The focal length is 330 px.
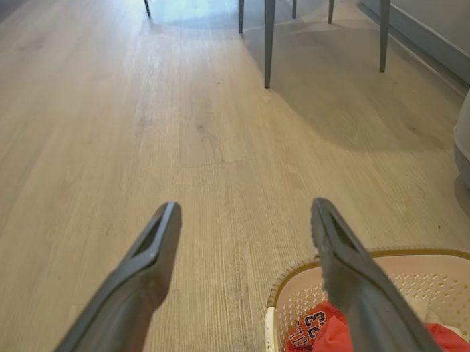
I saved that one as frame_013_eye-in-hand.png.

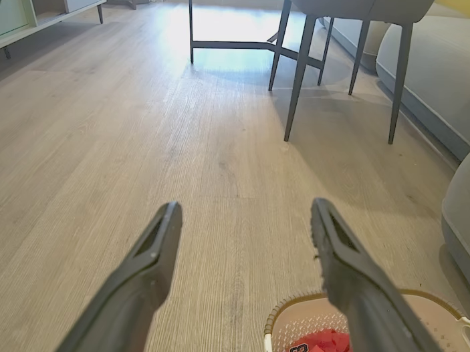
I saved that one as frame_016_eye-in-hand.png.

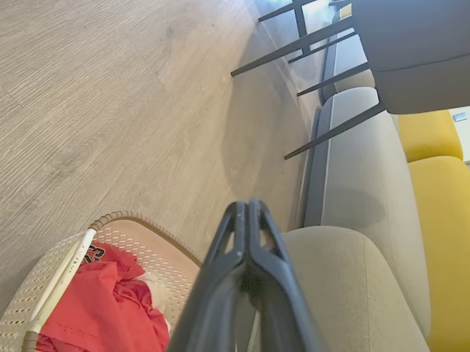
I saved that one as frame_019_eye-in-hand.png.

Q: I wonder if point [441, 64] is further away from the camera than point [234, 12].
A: No.
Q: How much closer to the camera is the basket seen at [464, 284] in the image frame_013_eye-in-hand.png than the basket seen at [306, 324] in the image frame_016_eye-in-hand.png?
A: 0.096 m.
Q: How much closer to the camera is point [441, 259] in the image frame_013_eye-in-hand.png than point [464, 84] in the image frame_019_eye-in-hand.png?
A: 0.445 m.
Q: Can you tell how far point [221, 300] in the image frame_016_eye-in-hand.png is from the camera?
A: 0.647 m.
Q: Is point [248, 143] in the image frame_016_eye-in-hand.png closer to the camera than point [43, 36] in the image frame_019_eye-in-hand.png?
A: No.
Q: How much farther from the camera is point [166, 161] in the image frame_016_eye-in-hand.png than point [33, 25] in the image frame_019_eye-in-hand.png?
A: 0.473 m.
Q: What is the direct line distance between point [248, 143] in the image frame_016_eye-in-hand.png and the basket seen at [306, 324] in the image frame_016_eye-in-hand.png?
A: 0.718 m.
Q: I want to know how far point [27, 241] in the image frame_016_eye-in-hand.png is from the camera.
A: 0.772 m.
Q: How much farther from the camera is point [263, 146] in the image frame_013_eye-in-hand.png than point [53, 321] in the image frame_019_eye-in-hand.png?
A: 0.422 m.
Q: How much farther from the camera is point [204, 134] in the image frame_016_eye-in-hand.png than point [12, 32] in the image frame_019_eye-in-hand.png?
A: 0.650 m.
